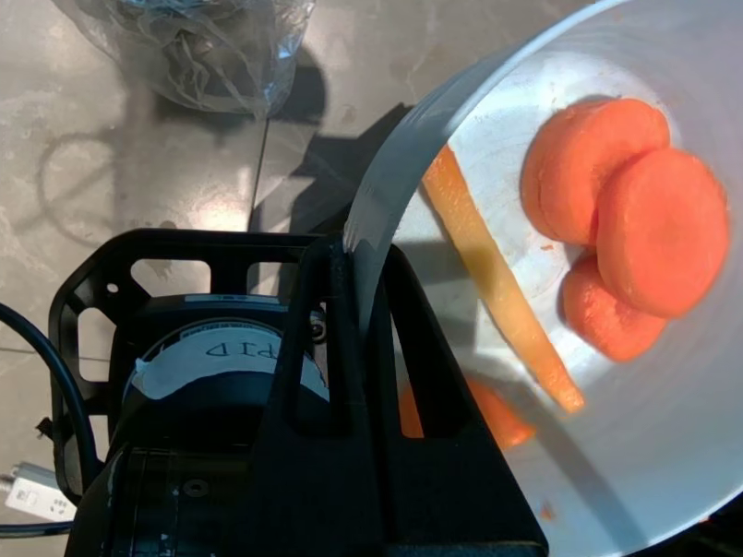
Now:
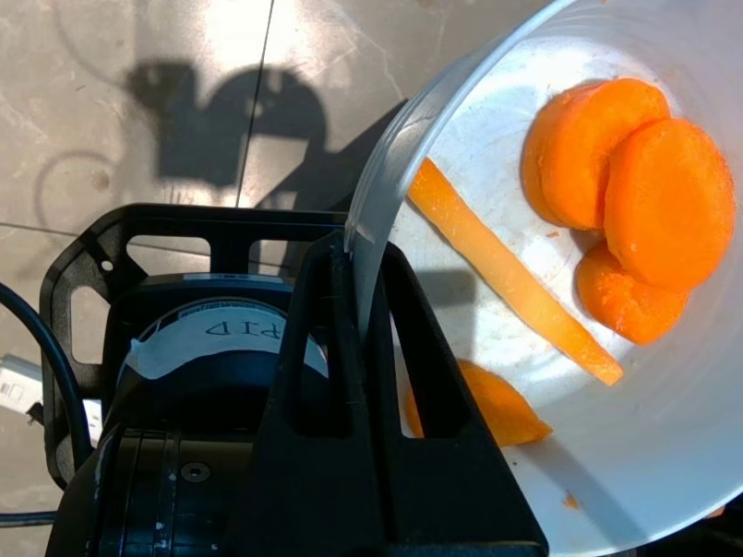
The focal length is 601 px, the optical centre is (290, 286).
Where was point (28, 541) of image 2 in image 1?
out of view
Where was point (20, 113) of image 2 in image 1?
[34, 261]
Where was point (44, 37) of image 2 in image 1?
[56, 198]
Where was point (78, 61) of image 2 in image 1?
[86, 217]
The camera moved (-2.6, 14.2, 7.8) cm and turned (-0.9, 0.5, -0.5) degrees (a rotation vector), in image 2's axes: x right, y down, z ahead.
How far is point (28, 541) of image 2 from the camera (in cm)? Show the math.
Match in image 1: out of view, so can't triangulate
Depth ≈ 85.5 cm
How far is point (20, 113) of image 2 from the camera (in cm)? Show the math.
Match in image 1: (34, 261)
Lens distortion: small
Corrected for the turn = (34, 261) rotated by (0.9, -0.5, 0.5) degrees = (28, 249)
Shift in y = 249 − 113 = 136 px
Pixels from centre = 249 − 286 = -37 px
Depth = (focal length × move down − pixels from centre × move ahead) / shift = (601 × 14.2 − (-37) × 7.8) / 136 = (8534.2 − (-288.6)) / 136 = 8822.8 / 136 = 64.9 cm
